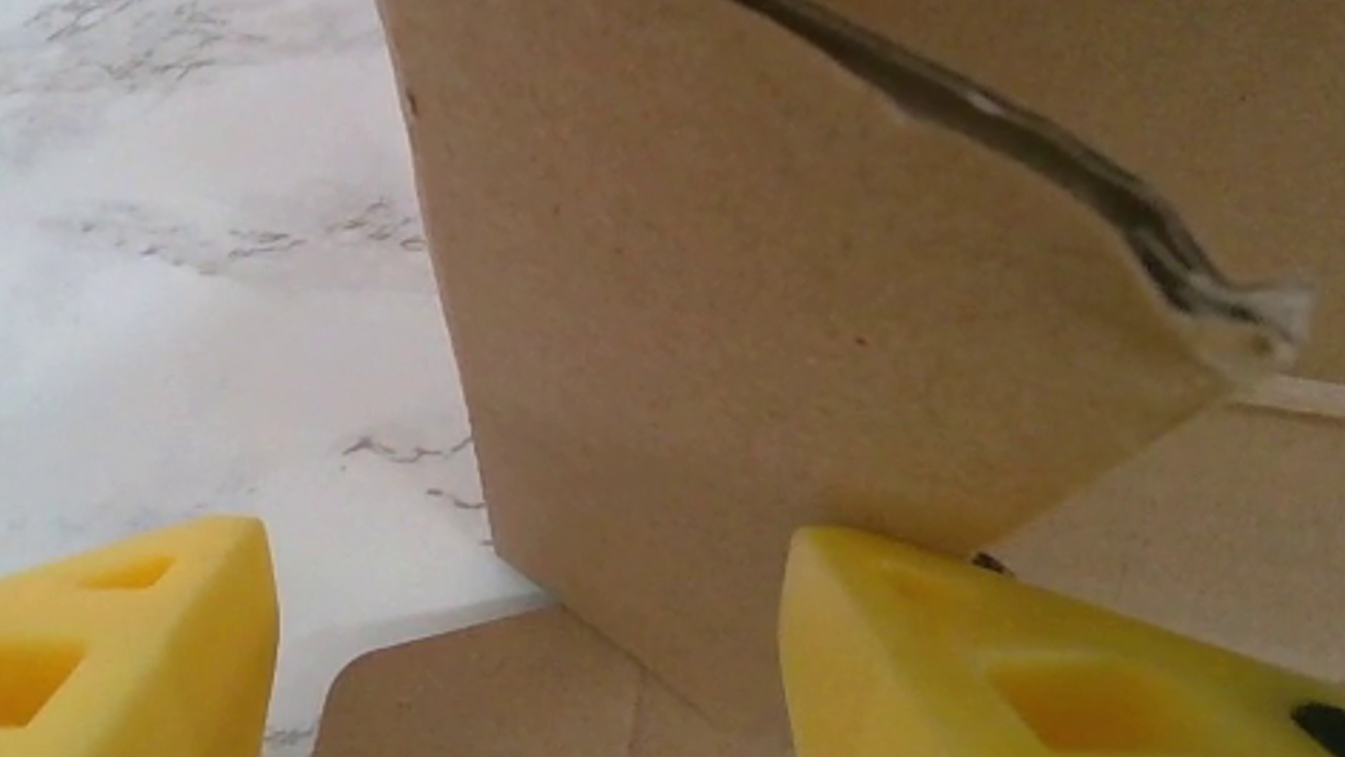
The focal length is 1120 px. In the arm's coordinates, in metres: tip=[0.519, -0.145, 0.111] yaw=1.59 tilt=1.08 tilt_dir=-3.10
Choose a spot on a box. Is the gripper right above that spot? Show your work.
Box: pixel (998, 215)
Going straight down, the gripper lands at: (561, 741)
Gap right in the picture ≈ 0.026 m
Gap up in the picture ≈ 0.006 m
Picture right, in the arm's axes = (cos(yaw), sin(yaw)) = (cos(1.59), sin(1.59)) = (-0.019, 1.000)
Picture up, in the arm's axes = (-sin(yaw), cos(yaw)) = (-1.000, -0.019)
Move = gap right × picture right + gap up × picture up = 0.026 × (-0.019, 1.000) + 0.006 × (-1.000, -0.019) = (-0.006, 0.026) m
New position = tip + move = (0.519, -0.145) + (-0.006, 0.026) = (0.513, -0.119) m
Length of the move = √((-0.006)² + 0.026²) = 0.027 m
Lined up (within 0.02 m)? 0.027 ≥ 0.02, so no
